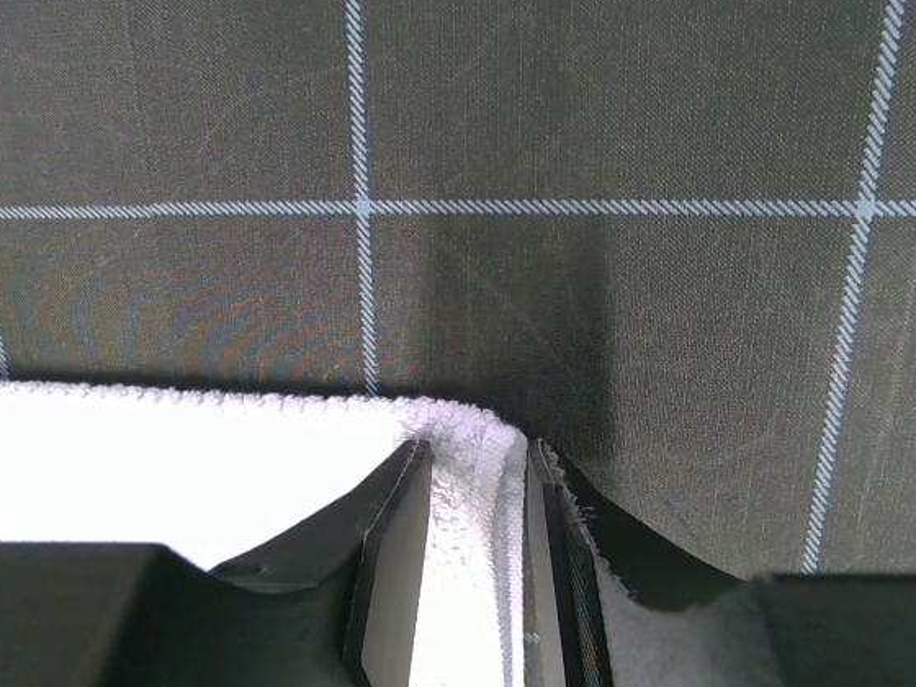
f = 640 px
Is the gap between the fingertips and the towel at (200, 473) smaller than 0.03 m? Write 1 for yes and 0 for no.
0
